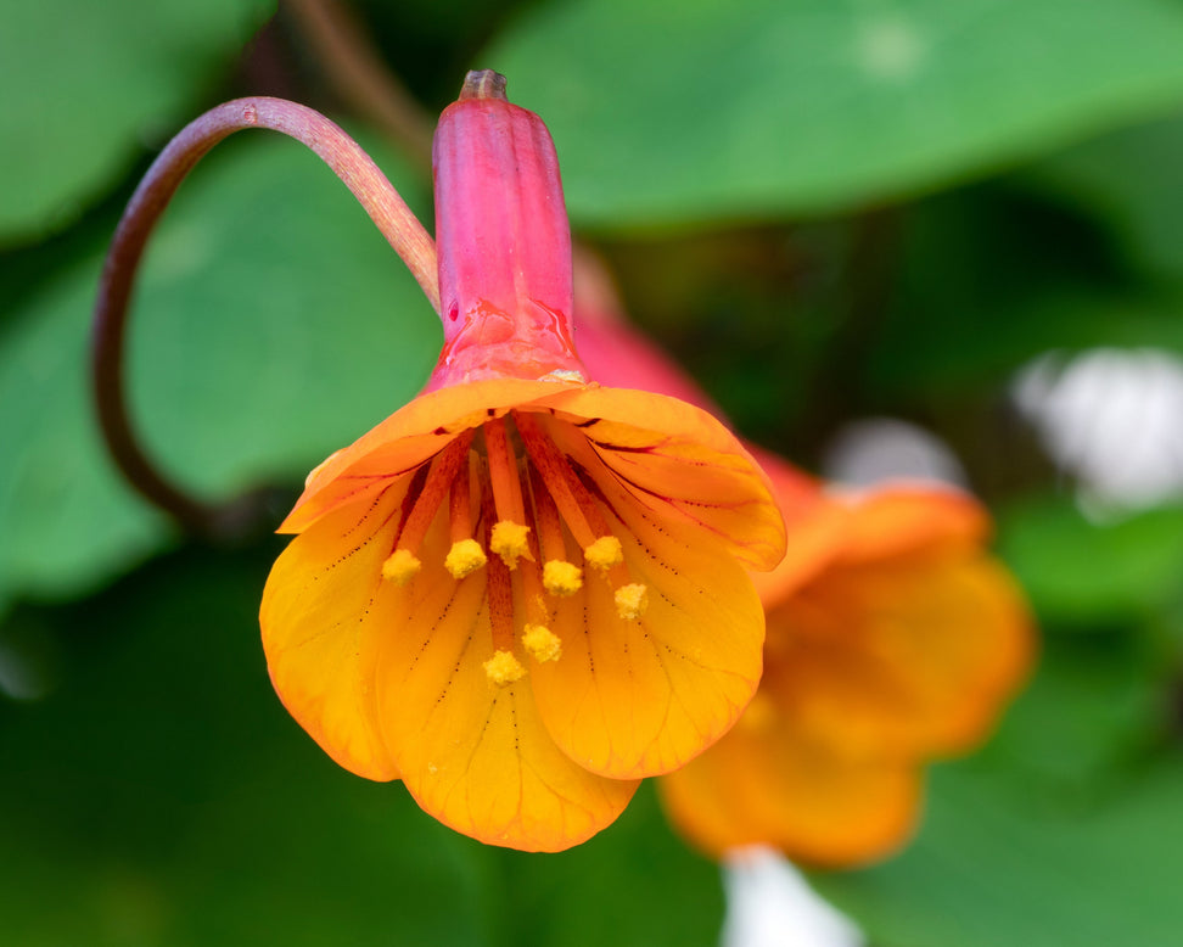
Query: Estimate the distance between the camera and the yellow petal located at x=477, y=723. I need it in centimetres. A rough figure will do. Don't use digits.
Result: Eight centimetres.
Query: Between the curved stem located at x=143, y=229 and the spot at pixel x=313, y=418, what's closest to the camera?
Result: The curved stem located at x=143, y=229.
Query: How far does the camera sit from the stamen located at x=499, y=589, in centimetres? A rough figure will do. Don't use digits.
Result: Eight centimetres.
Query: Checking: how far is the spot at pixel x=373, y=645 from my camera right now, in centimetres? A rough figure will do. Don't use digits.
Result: Eight centimetres.
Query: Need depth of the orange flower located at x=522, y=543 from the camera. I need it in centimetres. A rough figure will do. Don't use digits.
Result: Eight centimetres.
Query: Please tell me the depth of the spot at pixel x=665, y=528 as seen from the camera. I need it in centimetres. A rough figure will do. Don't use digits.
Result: Eight centimetres.
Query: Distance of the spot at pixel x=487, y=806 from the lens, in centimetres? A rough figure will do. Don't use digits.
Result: Seven centimetres.
